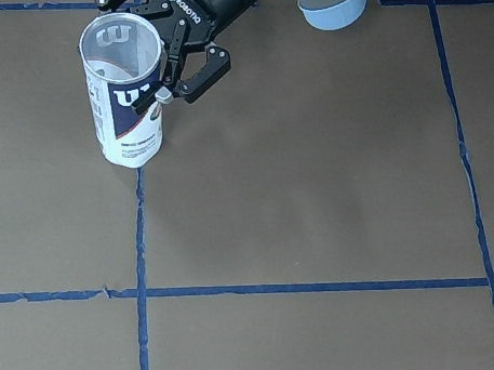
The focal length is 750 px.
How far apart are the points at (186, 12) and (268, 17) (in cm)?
29.3
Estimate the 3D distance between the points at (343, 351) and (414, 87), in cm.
36.6
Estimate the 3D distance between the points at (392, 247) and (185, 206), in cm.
24.8
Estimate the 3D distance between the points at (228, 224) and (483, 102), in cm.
37.8
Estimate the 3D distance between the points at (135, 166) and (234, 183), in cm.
11.9
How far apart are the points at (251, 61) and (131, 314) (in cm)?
36.9
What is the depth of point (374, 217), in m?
0.885
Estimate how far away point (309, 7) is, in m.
0.838
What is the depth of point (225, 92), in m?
0.948
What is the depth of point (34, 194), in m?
0.878
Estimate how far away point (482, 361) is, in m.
0.819
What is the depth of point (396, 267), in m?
0.858
